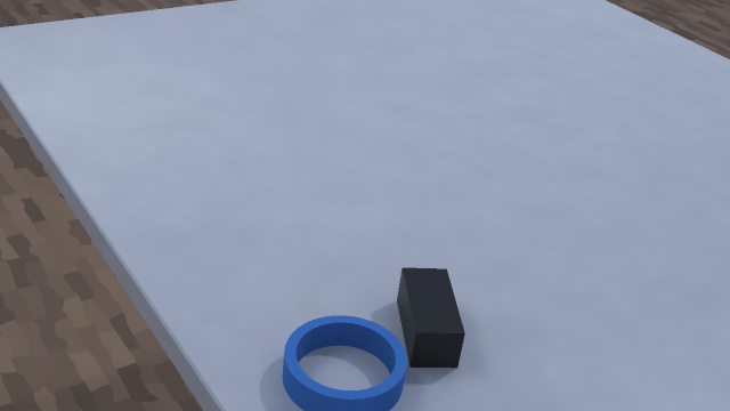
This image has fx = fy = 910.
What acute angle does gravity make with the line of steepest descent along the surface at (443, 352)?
0°

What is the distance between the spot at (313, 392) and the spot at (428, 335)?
10.5 centimeters

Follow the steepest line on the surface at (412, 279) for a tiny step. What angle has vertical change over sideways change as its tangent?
0°

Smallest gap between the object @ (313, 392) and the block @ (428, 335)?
0.9 centimeters

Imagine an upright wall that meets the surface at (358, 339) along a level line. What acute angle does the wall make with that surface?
0°

